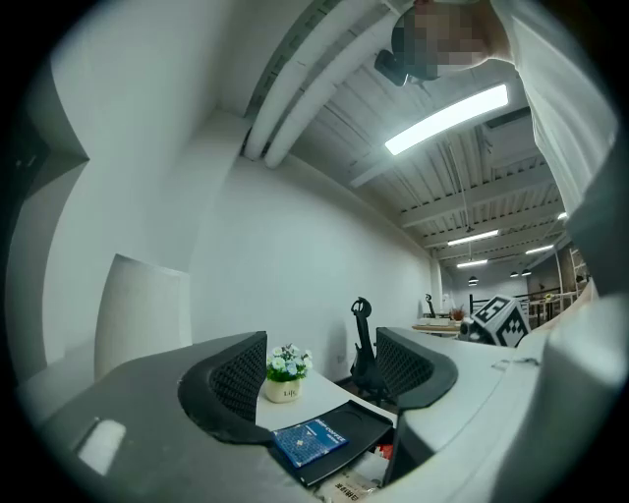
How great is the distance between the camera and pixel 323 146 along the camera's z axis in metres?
1.66

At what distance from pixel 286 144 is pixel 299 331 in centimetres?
170.6

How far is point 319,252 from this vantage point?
1.57 meters

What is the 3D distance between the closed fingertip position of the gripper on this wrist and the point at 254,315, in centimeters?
117.6

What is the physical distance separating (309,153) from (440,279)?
5014 millimetres

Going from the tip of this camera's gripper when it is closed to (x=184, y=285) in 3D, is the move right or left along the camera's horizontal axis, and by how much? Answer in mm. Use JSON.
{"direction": "left", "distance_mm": 174}

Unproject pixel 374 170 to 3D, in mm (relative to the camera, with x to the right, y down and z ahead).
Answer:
(726, -1011, 1615)

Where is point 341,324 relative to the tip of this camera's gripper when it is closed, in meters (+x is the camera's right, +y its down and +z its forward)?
(0.282, 0.763, 1.453)

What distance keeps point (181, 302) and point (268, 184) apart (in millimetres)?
1463

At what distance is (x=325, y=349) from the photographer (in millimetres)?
1383

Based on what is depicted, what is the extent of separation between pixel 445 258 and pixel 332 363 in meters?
5.33

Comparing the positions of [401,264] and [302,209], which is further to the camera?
[401,264]

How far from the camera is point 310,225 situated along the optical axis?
5.112ft

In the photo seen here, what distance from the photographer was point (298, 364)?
0.40 m

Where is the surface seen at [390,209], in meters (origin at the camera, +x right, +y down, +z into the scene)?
(1.452, -0.833, 2.641)

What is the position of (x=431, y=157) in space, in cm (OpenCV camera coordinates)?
(156.6, -128.4, 149.0)

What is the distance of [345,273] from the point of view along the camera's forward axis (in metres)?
1.73

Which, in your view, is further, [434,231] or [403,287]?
[434,231]

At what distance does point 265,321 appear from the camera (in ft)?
3.67

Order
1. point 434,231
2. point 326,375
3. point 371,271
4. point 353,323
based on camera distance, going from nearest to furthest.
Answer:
point 326,375, point 353,323, point 371,271, point 434,231

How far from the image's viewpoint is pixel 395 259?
254.7cm

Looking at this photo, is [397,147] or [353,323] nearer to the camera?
[397,147]

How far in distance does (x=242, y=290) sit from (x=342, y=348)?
1268 mm

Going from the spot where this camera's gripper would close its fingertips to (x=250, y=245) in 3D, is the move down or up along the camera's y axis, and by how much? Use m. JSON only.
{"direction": "up", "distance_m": 0.115}

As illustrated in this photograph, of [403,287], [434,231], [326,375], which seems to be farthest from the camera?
[434,231]

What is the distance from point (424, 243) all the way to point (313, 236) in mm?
3679

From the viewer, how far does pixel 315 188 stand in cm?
171.2
